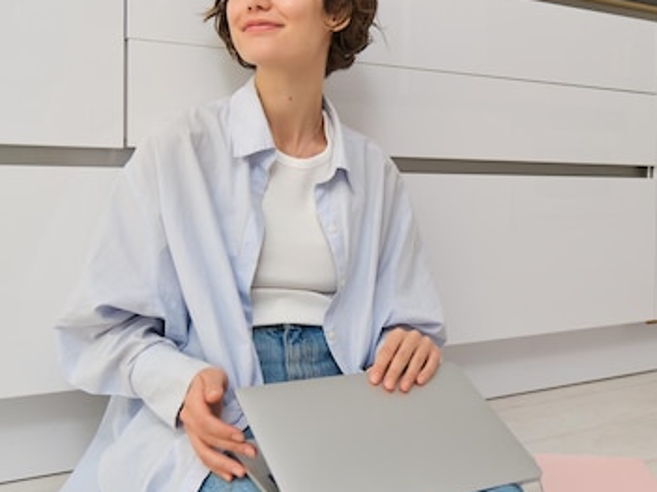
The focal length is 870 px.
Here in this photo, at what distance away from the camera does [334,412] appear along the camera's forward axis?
3.54 feet

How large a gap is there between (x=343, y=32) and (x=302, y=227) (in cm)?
35

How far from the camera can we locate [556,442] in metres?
1.62

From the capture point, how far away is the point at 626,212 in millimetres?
2022

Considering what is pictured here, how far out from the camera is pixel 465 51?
1.75 metres

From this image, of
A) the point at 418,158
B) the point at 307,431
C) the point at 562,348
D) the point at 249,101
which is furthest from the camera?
the point at 562,348

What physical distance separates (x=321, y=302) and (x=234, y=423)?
22 cm

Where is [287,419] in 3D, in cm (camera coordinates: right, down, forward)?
(-5, 21, 105)

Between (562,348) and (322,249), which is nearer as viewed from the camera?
(322,249)

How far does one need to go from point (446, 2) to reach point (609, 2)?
506 millimetres

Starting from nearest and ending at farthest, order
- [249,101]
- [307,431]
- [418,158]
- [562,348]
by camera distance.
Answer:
[307,431], [249,101], [418,158], [562,348]

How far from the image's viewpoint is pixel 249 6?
4.03ft

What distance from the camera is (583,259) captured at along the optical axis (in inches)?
77.0

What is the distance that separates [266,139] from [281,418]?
1.33 ft

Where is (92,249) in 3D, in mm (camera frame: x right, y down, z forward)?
(-307, 4, 1185)

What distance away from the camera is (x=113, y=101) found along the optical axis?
4.64ft

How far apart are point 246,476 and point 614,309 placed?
4.08ft

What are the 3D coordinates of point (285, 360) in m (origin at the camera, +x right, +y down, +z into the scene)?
(-0.06, 0.16, 1.26)

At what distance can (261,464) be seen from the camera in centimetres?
108

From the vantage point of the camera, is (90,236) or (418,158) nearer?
(90,236)

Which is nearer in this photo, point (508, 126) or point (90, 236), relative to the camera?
point (90, 236)

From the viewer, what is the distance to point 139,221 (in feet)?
3.89

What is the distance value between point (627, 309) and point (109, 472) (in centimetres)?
133
